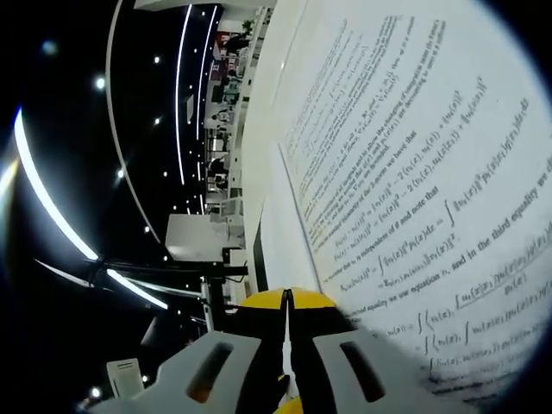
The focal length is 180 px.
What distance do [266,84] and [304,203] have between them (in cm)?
36.0

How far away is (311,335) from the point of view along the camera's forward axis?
61 mm

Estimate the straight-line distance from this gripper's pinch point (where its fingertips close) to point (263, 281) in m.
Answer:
0.202

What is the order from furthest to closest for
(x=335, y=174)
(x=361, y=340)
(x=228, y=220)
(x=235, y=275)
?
(x=228, y=220) > (x=235, y=275) > (x=335, y=174) > (x=361, y=340)

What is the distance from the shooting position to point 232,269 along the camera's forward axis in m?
0.605

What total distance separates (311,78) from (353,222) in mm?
117

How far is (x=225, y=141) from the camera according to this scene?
537.0 centimetres

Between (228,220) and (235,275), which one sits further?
(228,220)

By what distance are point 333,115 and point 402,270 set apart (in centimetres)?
8.7

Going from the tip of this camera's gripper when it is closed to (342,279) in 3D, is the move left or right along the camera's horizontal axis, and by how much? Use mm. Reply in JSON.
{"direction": "right", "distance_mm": 25}

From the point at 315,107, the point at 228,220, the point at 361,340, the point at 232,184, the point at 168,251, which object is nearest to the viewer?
the point at 361,340

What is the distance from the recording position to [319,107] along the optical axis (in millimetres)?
106

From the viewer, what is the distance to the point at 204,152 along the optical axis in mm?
5262

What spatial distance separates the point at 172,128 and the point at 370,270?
17.993ft

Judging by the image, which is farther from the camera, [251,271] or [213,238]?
[213,238]

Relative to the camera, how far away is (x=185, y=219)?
435.4 centimetres

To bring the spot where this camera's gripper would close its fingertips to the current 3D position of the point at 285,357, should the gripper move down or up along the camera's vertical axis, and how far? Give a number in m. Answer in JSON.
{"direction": "down", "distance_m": 0.123}

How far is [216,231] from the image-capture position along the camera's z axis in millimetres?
4148

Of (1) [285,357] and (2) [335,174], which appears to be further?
(1) [285,357]

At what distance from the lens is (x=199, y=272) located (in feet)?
1.737

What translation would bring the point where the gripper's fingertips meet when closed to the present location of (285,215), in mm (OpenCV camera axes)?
(-2, -58, 46)

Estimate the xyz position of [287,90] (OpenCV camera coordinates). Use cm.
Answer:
(0.5, -15.7, 20.2)

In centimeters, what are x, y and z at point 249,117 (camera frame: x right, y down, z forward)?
(-13.3, -36.6, 64.2)

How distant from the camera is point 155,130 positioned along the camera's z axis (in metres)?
3.224

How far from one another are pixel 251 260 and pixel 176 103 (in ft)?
17.100

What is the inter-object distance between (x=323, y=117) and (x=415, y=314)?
0.112 m

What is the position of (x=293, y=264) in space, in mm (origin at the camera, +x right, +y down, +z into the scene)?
(9, 46, 152)
